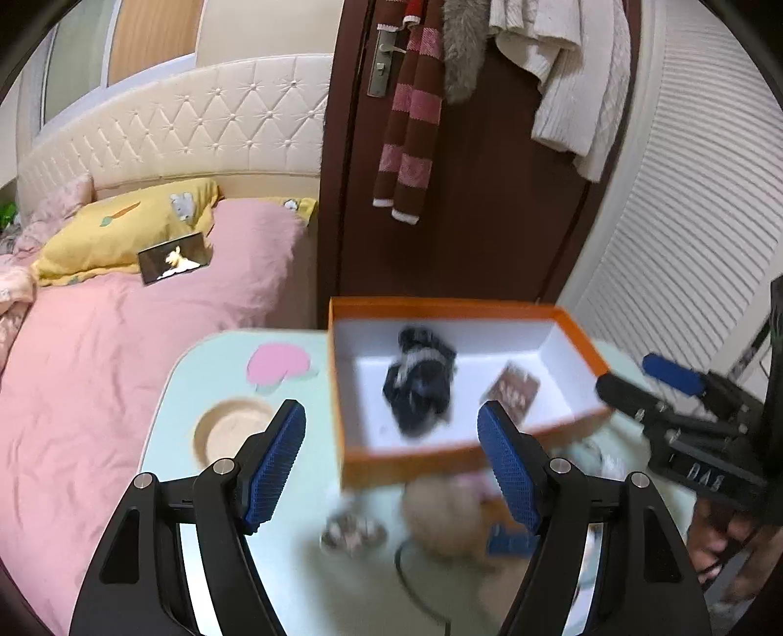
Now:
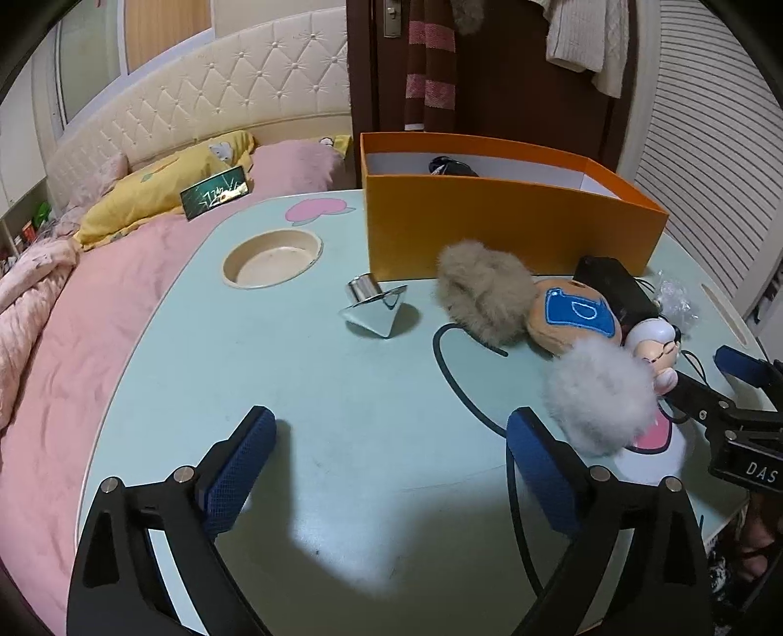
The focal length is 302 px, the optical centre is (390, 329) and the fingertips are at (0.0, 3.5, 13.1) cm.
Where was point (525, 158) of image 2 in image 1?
[492, 316]
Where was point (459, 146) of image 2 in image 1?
[430, 312]
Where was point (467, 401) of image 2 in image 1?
[420, 604]
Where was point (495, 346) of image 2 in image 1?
[444, 561]
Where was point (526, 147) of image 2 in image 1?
[499, 309]
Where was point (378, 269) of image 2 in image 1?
[346, 488]
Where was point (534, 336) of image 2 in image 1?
[475, 560]
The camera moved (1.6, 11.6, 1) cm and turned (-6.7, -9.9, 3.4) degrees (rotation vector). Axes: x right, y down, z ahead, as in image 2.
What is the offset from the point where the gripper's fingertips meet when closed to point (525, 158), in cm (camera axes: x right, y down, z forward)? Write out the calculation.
In image 1: (492, 316)
Lens distortion: too large to triangulate
Depth ≈ 23.6 cm
Right of the camera ≈ 13.1 cm
Down from the camera ≈ -16.6 cm
From the fingertips = (right, down, depth) − fingertips = (13.1, -16.6, 23.6) − (0.0, 3.5, 13.1) = (13.1, -20.1, 10.5) cm
If I closed now, would that point be between the fingertips? no
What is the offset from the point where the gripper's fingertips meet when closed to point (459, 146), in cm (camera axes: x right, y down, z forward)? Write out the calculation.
In image 1: (430, 312)
Lens distortion: too large to triangulate
Depth ≈ 22.6 cm
Right of the camera ≈ 6.1 cm
Down from the camera ≈ -16.2 cm
From the fingertips = (right, down, depth) − fingertips = (6.1, -16.2, 22.6) − (0.0, 3.5, 13.1) = (6.1, -19.7, 9.5) cm
If I closed now, would that point be between the fingertips? no
